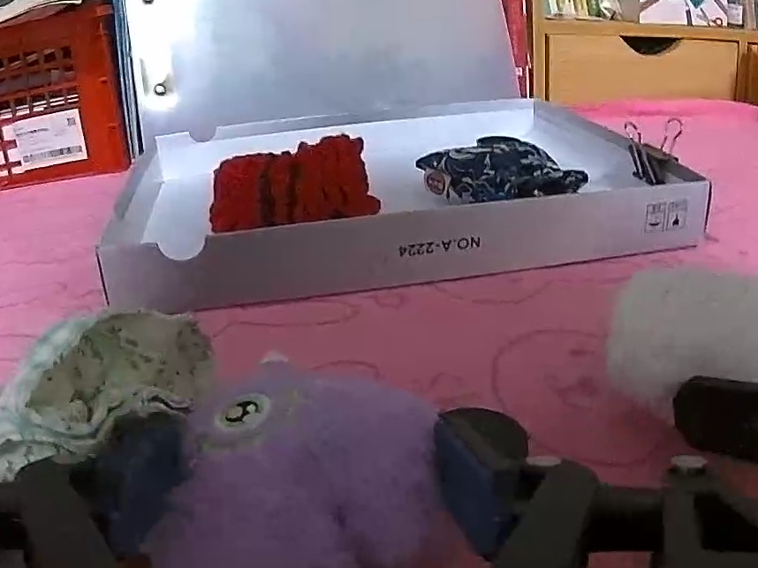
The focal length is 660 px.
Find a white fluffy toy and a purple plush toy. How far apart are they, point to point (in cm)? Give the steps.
White fluffy toy: pixel (756, 327), depth ≈ 14.7 cm
Purple plush toy: pixel (309, 490), depth ≈ 12.7 cm
Gap in the image plane ≈ 12.3 cm
Depth gap = 14.7 − 12.7 = 2.0 cm
Total distance = √(gap in the image plane² + depth gap²) = √(12.3² + 2.0²) = 12.5 cm
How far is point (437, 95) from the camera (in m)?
0.539
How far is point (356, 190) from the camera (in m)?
0.333
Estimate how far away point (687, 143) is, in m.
0.480
